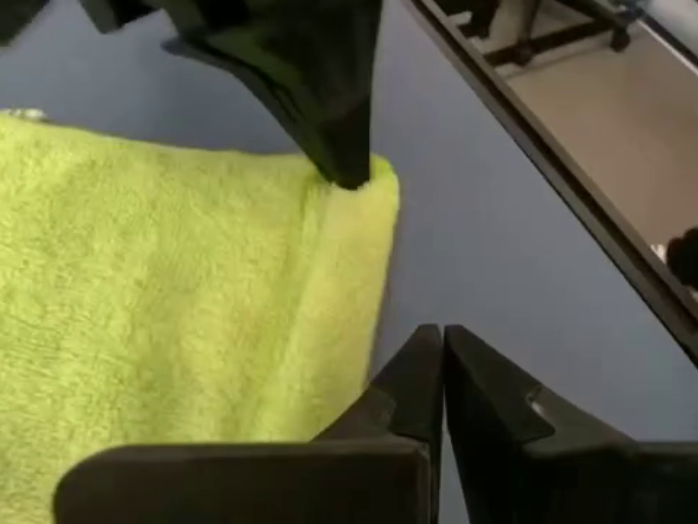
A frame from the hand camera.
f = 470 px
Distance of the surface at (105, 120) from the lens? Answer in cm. Approximately 22.8 centimetres
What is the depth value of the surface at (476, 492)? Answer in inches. Approximately 2.9 inches
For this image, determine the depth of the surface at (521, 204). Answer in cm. Approximately 20.7 centimetres
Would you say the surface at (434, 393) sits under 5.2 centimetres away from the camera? No
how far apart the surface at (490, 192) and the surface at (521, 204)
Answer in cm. Approximately 1.5 centimetres
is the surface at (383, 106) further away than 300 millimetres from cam No
